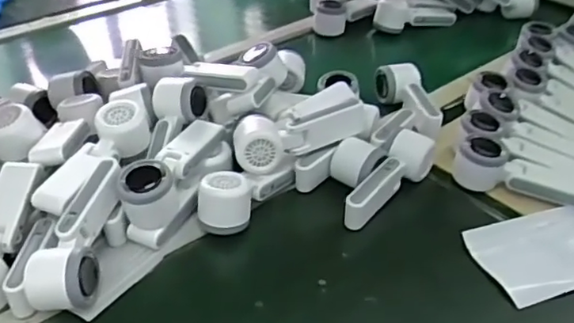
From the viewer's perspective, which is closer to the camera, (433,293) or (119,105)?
(433,293)

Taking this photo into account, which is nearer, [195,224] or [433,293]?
[433,293]

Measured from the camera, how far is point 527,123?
817 millimetres

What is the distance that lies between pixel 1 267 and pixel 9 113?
0.658 feet

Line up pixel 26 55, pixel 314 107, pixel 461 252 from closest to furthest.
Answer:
1. pixel 461 252
2. pixel 314 107
3. pixel 26 55

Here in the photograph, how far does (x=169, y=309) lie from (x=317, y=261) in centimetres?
16.4

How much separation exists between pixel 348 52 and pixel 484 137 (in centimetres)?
44.2

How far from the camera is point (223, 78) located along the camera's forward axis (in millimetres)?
764

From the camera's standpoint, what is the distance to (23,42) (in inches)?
43.50

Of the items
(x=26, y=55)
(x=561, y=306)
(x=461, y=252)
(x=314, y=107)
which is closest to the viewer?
(x=561, y=306)

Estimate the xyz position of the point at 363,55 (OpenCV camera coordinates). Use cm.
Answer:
(14.2, -19.8, 112.8)

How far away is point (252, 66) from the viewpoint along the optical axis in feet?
2.674

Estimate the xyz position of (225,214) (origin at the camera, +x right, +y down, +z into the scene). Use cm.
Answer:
(-6.7, 5.7, 65.5)

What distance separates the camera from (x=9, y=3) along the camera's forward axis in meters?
1.240

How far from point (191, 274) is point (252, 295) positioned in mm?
74

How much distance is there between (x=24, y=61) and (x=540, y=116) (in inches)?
34.73

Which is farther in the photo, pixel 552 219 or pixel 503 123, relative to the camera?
pixel 503 123

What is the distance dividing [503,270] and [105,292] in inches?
16.18

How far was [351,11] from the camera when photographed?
114.0 centimetres

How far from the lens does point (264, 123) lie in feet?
2.451

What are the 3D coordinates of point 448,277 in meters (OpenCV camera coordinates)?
(0.171, 0.123, 0.636)

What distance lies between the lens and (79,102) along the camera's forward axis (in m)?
0.782

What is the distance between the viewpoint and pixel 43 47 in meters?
1.139
